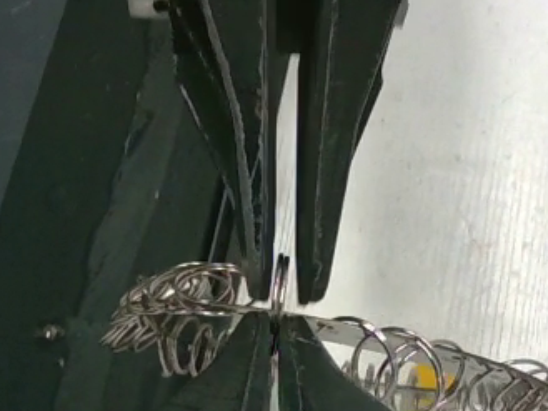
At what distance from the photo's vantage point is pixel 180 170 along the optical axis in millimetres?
394

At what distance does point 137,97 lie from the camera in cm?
41.5

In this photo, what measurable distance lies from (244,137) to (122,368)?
251 millimetres

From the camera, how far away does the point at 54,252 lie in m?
0.388

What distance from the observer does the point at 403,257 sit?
0.353 meters

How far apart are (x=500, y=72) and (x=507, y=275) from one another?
121mm

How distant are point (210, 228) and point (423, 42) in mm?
168

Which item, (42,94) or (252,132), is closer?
(252,132)

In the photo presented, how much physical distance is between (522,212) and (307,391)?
287mm

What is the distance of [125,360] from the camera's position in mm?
359

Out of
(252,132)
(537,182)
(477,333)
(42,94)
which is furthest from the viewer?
(42,94)

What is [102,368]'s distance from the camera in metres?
0.360

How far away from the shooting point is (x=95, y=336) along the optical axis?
36.6 cm

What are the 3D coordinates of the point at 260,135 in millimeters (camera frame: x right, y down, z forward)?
(-3, -15, 142)

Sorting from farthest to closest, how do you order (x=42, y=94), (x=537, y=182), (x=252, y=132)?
(x=42, y=94) → (x=537, y=182) → (x=252, y=132)

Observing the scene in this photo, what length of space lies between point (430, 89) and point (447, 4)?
0.059m

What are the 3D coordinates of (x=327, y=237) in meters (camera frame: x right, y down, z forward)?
(0.013, 0.008, 0.158)

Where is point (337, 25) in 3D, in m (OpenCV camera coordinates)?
(0.013, -0.037, 0.139)

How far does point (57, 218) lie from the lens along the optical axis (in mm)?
395

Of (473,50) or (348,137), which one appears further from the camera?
(473,50)

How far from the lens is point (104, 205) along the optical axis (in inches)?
15.48

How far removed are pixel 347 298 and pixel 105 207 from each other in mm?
154

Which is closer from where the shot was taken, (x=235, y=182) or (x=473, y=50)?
(x=235, y=182)
